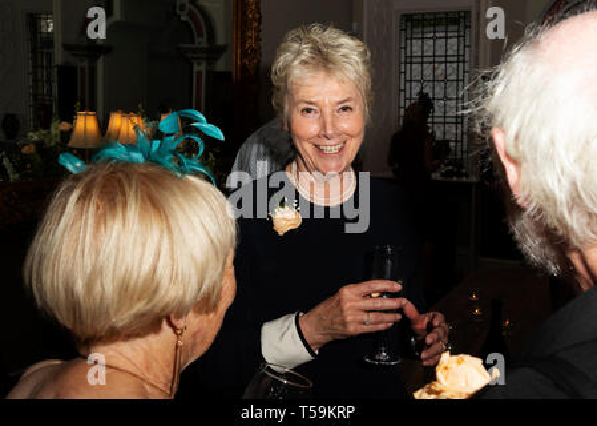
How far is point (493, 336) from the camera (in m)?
2.062
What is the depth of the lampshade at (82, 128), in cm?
365.8
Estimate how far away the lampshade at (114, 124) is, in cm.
376.0
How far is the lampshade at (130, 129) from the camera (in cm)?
376.0
